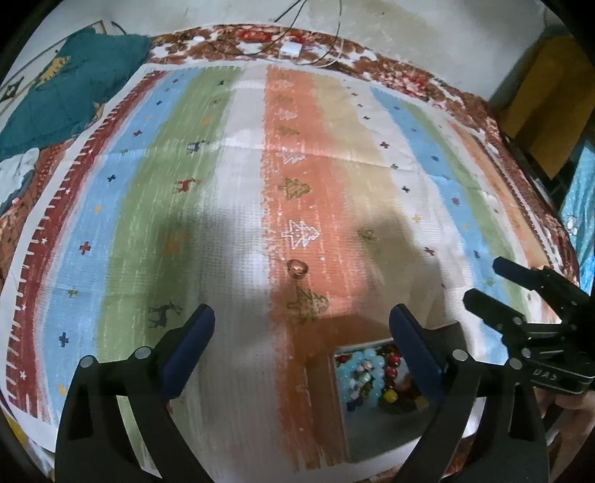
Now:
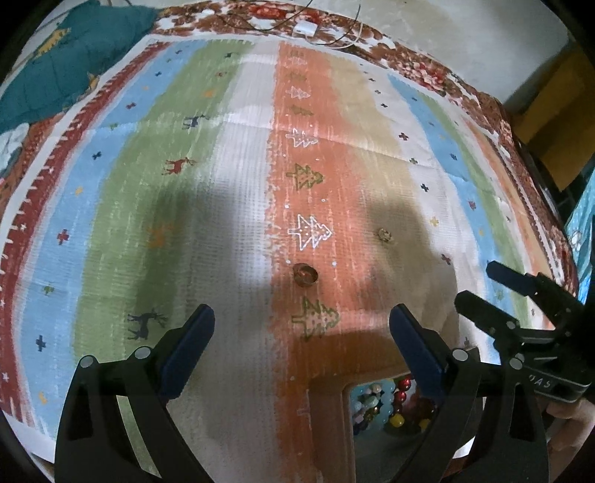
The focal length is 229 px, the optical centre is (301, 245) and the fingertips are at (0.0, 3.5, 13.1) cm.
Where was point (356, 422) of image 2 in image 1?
[352, 398]
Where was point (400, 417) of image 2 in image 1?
[393, 393]
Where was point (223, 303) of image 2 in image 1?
[229, 294]
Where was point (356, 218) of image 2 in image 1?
[341, 220]
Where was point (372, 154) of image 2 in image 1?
[355, 164]
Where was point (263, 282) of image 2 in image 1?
[262, 276]
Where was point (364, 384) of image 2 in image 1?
[355, 361]
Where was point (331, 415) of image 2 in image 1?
[327, 393]
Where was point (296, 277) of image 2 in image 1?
[290, 271]
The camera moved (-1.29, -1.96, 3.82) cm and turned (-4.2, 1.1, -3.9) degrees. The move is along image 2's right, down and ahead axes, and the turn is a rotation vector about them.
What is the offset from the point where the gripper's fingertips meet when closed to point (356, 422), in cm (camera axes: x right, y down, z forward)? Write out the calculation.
In image 1: (352, 398)
Lens distortion: too large to triangulate
Depth ≈ 15.2 cm
Right of the camera ≈ 4.8 cm
Down from the camera ≈ 15.5 cm
From the fingertips = (right, down, depth) - fingertips = (4.8, 15.5, 15.2) - (0.0, 3.5, 13.1) = (4.8, 12.0, 2.1) cm
Between the fingers? no
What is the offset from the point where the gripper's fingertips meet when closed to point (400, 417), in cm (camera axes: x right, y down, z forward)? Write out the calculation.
In image 1: (393, 393)
Lens distortion: too large to triangulate
Depth ≈ 14.8 cm
Right of the camera ≈ 8.9 cm
Down from the camera ≈ 15.5 cm
From the fingertips = (right, down, depth) - fingertips = (8.9, 15.5, 14.8) - (0.0, 3.5, 13.1) = (8.9, 12.0, 1.7) cm
Between the fingers? no
